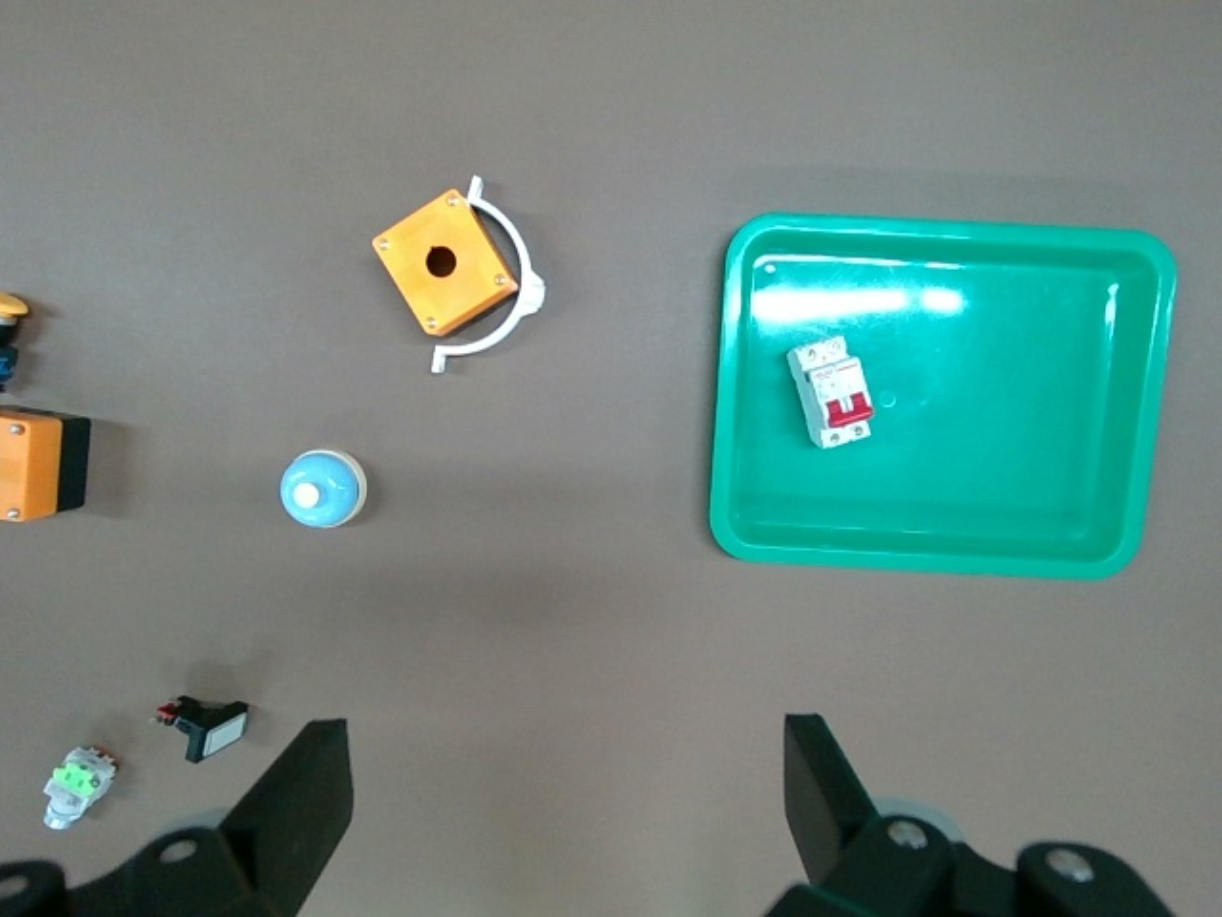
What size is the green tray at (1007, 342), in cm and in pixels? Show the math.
True size ≈ 33.1 cm
Opposite edges: (718, 385), (1158, 407)
Size in pixels = sqrt((1158 - 718)^2 + (407 - 385)^2) = 441 px
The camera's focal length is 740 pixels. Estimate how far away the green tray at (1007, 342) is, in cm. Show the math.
Distance = focal length * true size / size in pixels = 740 * 33.1 / 441 = 55.5 cm
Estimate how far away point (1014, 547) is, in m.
0.581
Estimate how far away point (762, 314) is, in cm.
57.7
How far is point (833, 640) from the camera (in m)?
0.607
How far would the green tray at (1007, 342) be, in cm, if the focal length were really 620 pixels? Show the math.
Distance = focal length * true size / size in pixels = 620 * 33.1 / 441 = 46.5 cm
